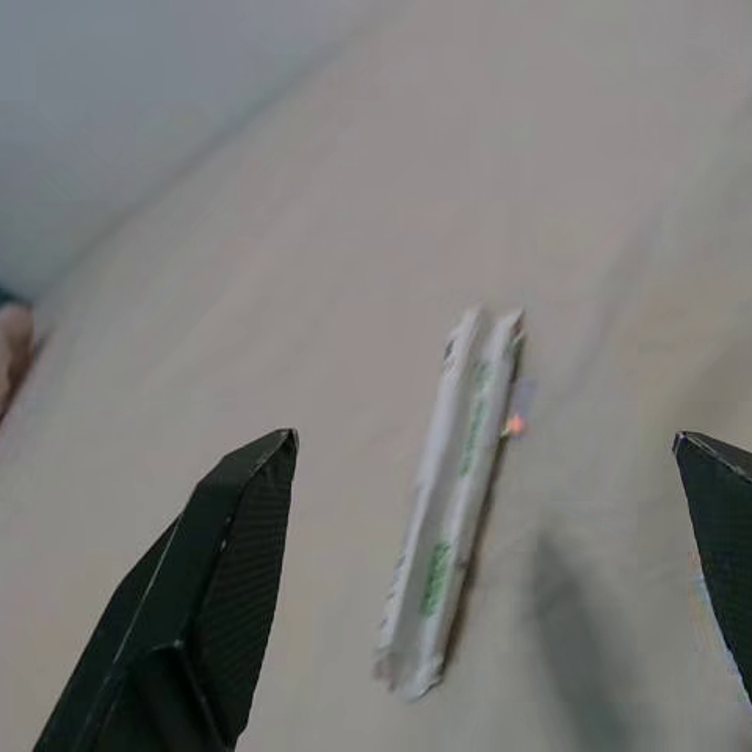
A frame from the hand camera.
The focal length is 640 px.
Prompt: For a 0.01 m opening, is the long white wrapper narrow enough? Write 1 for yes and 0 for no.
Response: 0

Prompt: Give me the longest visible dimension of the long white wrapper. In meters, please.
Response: 0.144 m

